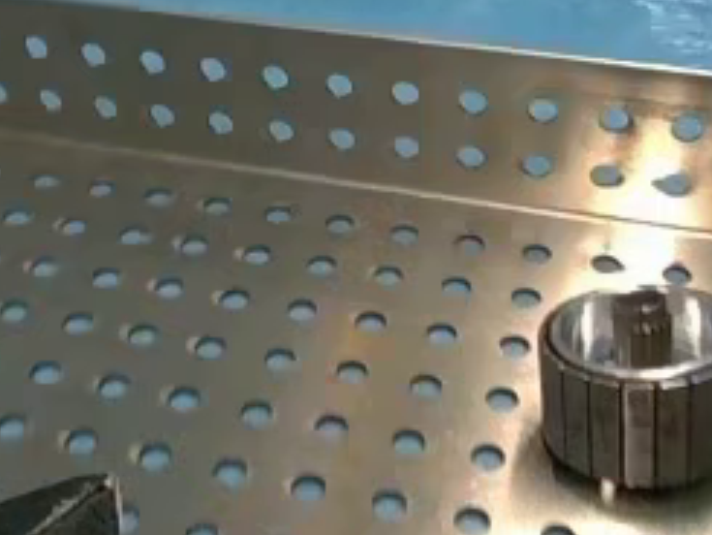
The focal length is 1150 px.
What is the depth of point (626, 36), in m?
0.315
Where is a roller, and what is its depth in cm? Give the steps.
Location: (643, 391)
Edge pixels: (645, 286), (645, 492)
Apparent span = 492 - 286 = 206 px
Real span ≈ 3.9 cm
Depth = focal length * real span / apparent span = 1150 * 3.9 / 206 = 21.8 cm
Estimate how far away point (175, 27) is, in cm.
27.2
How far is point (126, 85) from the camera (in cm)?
28.3
